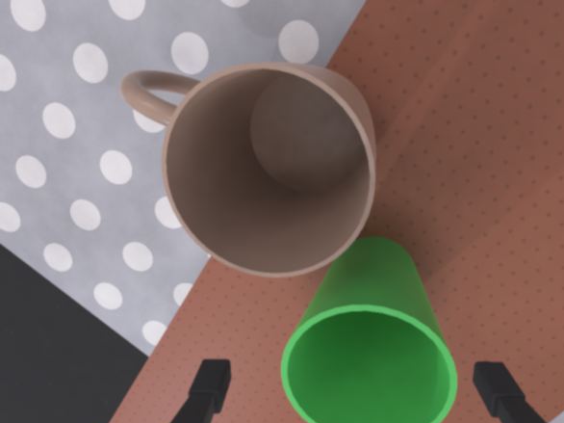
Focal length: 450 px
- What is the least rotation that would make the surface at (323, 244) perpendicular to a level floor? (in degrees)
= 1
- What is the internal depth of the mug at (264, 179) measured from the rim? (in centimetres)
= 10.4
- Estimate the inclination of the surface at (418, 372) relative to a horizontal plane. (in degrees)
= 83
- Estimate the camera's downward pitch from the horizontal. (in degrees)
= 67
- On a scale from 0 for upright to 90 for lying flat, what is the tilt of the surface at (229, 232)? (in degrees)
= 1
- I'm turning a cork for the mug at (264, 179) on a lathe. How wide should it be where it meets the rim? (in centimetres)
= 8.1
